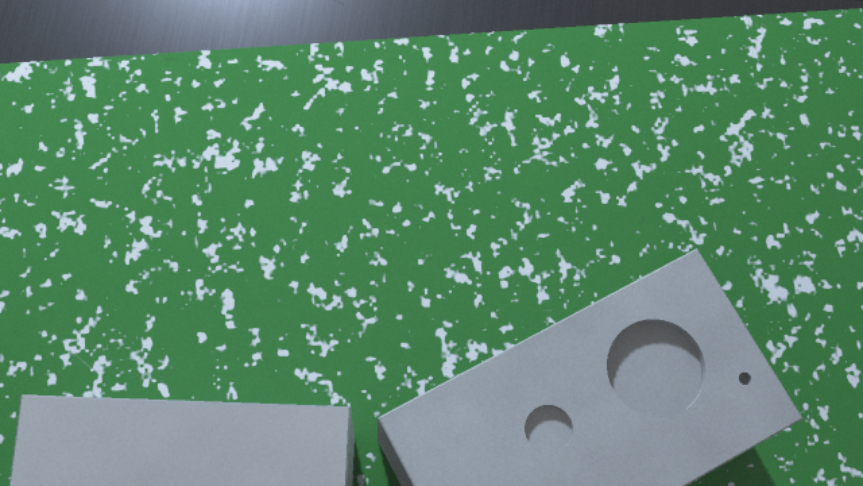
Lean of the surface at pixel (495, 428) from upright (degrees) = 90
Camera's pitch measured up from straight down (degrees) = 17
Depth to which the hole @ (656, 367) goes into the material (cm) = 0.5
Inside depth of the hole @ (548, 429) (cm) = 0.3
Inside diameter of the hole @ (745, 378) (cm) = 0.4
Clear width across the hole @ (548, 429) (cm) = 1.5
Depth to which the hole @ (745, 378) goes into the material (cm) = 0.4
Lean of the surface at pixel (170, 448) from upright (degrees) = 90
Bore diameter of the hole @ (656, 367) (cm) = 3.1
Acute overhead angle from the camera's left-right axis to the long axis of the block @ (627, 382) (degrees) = 28
